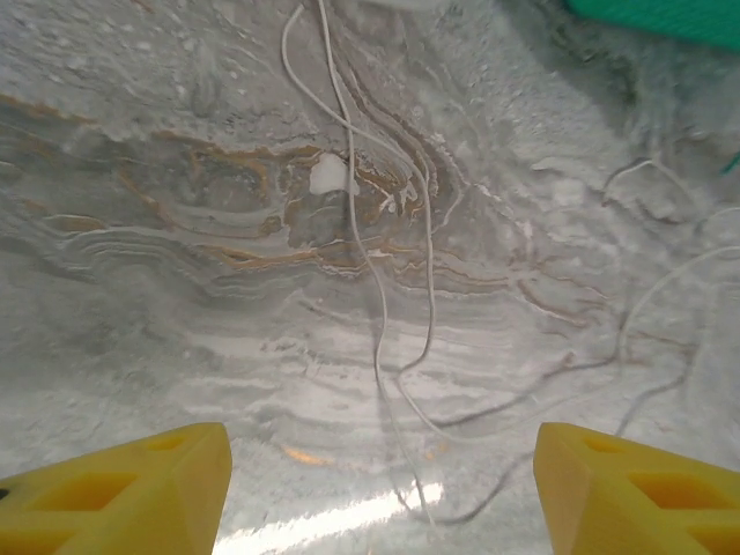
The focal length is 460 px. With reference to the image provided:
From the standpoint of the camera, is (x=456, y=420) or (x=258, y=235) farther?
(x=456, y=420)

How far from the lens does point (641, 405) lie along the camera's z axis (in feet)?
0.832

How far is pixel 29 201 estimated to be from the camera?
0.145 meters

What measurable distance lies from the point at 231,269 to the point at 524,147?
15.7cm

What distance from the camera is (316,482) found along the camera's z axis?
0.581 ft

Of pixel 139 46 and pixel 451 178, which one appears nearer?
pixel 139 46

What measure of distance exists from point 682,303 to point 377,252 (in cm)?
20.5

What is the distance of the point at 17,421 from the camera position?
0.141 meters

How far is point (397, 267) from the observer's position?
198mm

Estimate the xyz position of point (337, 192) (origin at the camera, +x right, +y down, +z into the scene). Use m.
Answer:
(-0.016, -0.036, 0.189)

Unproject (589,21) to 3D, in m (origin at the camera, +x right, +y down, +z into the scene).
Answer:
(0.122, -0.147, 0.257)

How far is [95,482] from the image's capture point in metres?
0.072

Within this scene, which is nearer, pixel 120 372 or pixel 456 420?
pixel 120 372

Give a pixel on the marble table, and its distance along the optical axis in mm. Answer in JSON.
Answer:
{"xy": [139, 231], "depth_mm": 158}

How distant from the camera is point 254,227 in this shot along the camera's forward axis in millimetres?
174

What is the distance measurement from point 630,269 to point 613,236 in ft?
0.074

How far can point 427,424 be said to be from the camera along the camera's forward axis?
0.199 metres

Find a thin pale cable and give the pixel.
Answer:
(377, 278)

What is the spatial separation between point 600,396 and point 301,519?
6.57 inches
